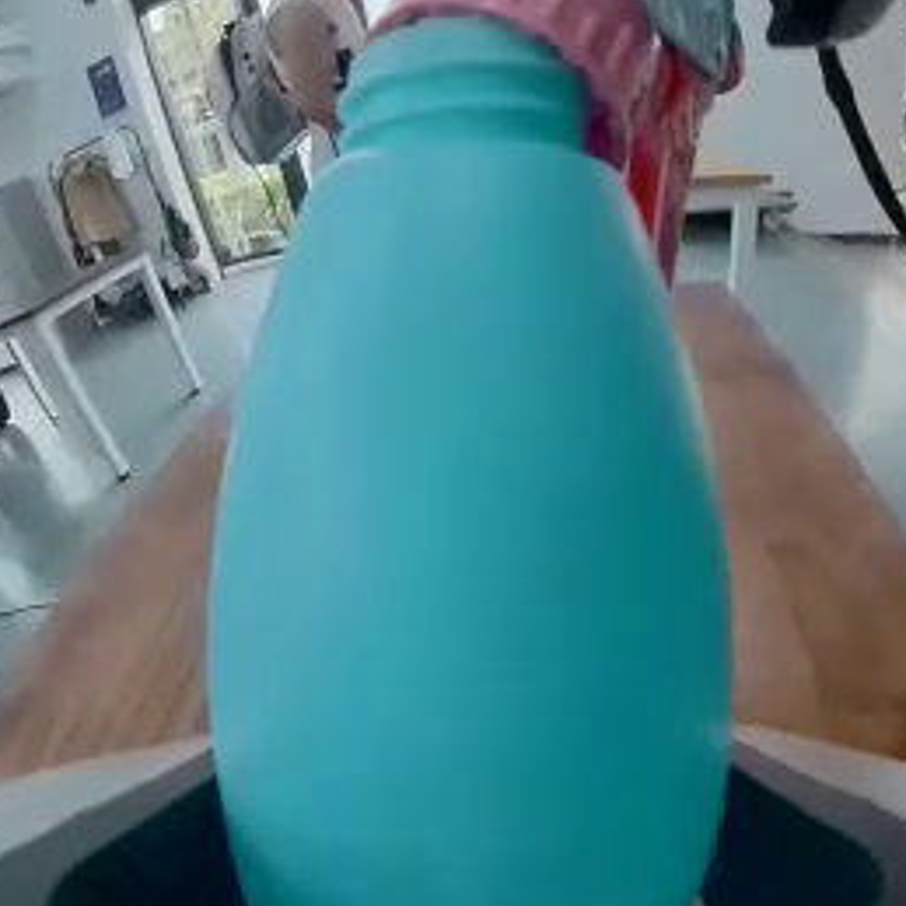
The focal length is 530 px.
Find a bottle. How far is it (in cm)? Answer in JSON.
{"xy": [466, 603], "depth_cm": 6.2}
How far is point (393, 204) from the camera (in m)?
0.067
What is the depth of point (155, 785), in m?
0.074
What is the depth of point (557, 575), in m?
0.063
